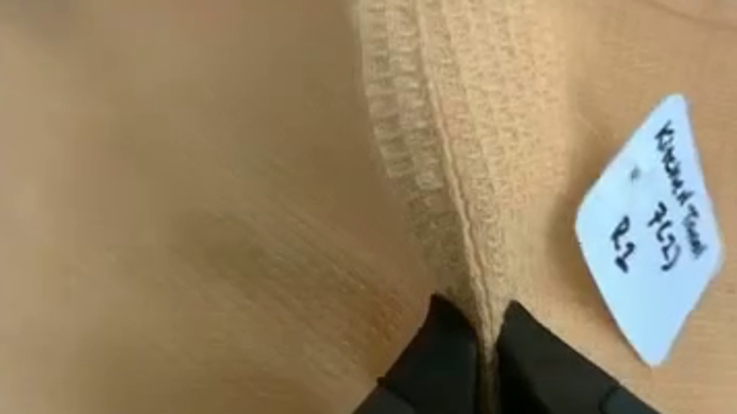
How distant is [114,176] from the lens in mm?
183

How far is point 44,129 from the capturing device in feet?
0.61

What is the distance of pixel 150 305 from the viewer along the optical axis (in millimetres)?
178

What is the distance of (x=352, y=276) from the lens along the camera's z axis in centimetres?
17.7

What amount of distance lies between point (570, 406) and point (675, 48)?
142 mm

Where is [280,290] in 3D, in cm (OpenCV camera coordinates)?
(-2.2, 2.2, 17.7)

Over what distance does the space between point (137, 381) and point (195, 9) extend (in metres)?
0.10

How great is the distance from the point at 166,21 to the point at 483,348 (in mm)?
142

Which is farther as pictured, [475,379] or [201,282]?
[201,282]

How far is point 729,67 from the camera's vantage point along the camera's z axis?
180 mm

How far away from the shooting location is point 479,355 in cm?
8.5

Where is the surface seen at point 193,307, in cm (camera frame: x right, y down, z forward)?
(-4.5, 2.6, 17.8)

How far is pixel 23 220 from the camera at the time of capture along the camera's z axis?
0.18 meters

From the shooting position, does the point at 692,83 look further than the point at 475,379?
Yes

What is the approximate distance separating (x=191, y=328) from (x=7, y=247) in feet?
0.17

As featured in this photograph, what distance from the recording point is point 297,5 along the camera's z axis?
190 mm

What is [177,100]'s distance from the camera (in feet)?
0.61

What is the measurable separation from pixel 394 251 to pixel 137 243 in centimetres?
6.7

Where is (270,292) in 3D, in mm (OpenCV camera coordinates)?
(-25, 22, 177)

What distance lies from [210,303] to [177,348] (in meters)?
0.01
